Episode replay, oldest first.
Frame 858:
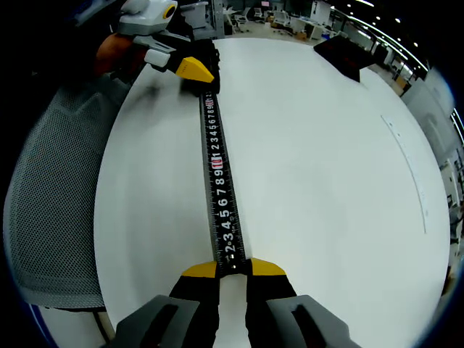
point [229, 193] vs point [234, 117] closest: point [229, 193]
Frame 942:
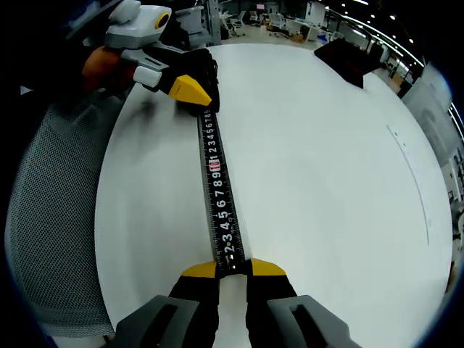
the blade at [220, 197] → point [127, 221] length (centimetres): 11.2
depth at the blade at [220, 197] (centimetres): 12.7
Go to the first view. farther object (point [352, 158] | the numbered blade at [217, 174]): point [352, 158]
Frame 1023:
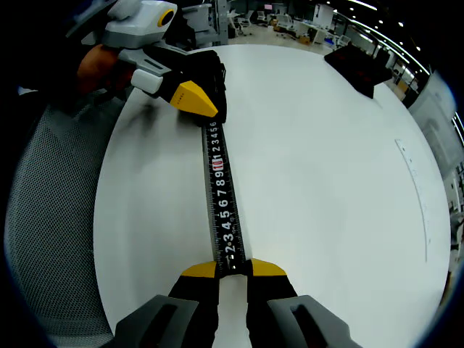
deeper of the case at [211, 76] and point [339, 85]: point [339, 85]
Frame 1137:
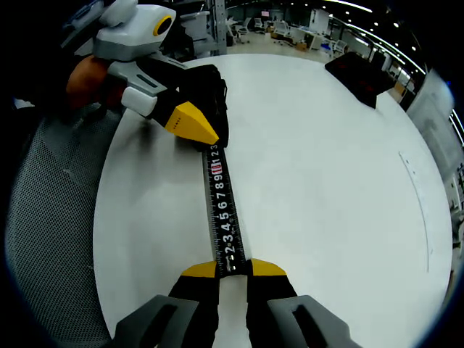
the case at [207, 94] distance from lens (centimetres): 14.4
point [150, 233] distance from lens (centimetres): 13.4
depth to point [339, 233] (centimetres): 13.2
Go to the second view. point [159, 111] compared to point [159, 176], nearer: point [159, 176]
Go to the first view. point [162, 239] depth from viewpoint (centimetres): 13.2
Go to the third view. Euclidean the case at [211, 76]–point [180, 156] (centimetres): 11.1
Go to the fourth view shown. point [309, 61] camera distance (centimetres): 33.7
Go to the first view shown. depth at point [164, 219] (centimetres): 13.9
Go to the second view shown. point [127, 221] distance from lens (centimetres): 13.9
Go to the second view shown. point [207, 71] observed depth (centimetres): 16.2
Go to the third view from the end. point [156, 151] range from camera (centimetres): 17.3
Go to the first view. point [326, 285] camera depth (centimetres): 11.3
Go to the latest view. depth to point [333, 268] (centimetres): 11.6
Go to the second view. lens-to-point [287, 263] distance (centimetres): 12.4
